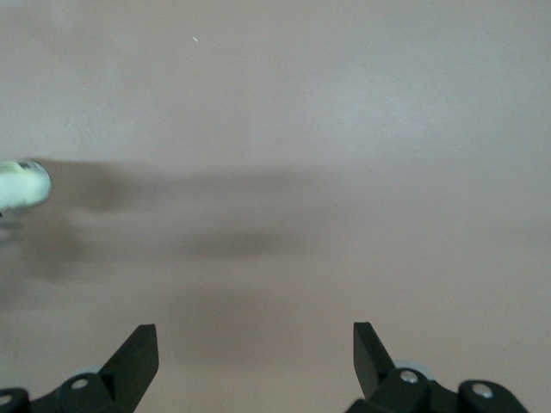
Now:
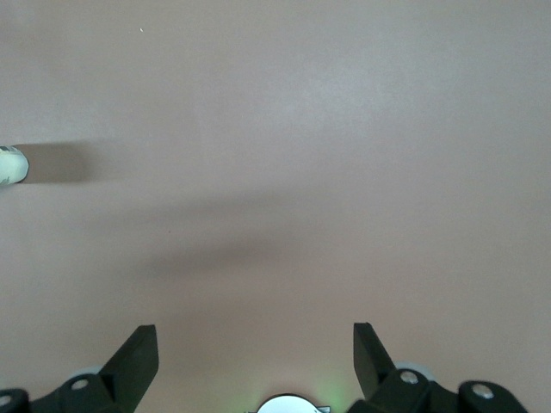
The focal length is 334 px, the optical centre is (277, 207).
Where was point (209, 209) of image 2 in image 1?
[252, 260]
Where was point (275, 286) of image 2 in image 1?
[319, 360]
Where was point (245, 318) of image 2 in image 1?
[279, 390]
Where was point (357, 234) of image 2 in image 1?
[432, 313]
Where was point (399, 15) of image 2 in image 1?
[533, 44]
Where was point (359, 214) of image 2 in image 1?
[438, 290]
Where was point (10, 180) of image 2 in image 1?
[28, 202]
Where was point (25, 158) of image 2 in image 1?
[48, 178]
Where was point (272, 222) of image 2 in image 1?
[327, 285]
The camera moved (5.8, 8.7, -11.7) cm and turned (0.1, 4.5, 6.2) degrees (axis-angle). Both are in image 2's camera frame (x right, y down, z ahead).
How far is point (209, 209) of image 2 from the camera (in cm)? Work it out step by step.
Match in image 1: (252, 260)
Lens distortion: small
Without the rotation = (252, 260) rotated by (-0.1, -4.5, -6.2) degrees = (231, 265)
Disparity in y = 265 - 209 = 56 px
Pixels from centre = 265 - 207 = 58 px
Depth = (focal length * move down - pixels from centre * move ahead) / disparity = (334 * 8.7 - 58 * (-11.7)) / 56 = (2905.8 - (-678.6)) / 56 = 3584.4 / 56 = 64.0 cm
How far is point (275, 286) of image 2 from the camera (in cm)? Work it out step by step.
Match in image 1: (319, 360)
Lens distortion: small
Without the rotation = (319, 360) rotated by (-0.1, -4.5, -6.2) degrees = (309, 355)
Disparity in y = 355 - 286 = 69 px
Pixels from centre = 355 - 207 = 148 px
Depth = (focal length * move down - pixels from centre * move ahead) / disparity = (334 * 8.7 - 148 * (-11.7)) / 69 = (2905.8 - (-1731.6)) / 69 = 4637.4 / 69 = 67.2 cm
